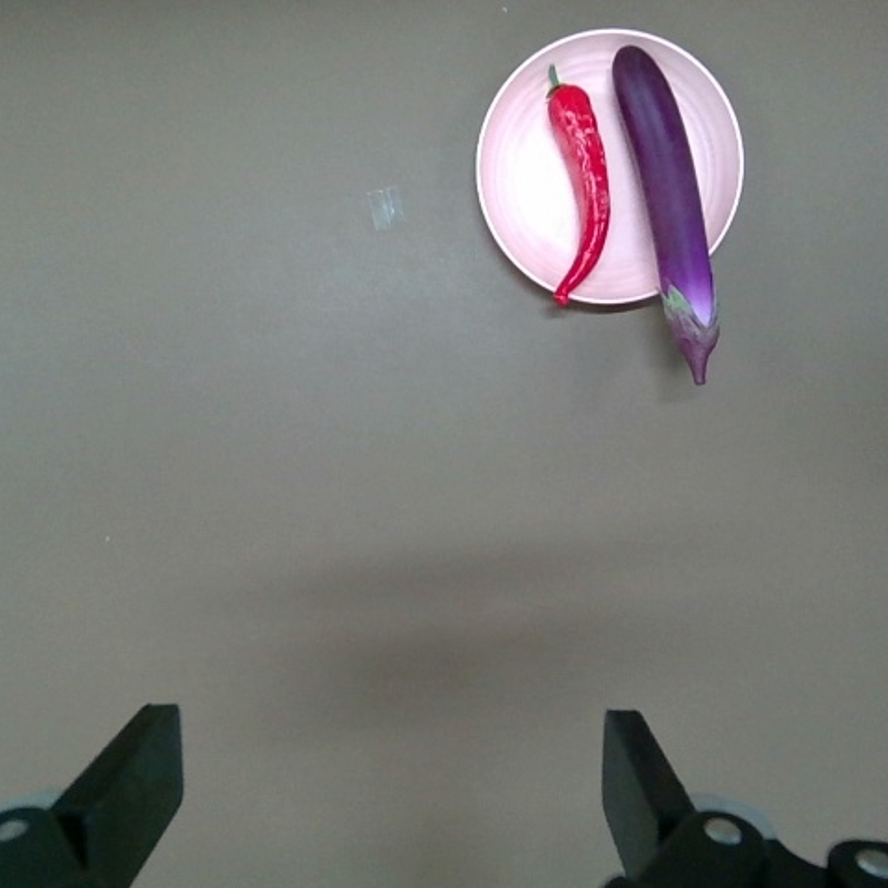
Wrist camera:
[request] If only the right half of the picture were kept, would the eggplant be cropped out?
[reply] no
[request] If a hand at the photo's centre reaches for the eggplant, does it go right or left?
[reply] right
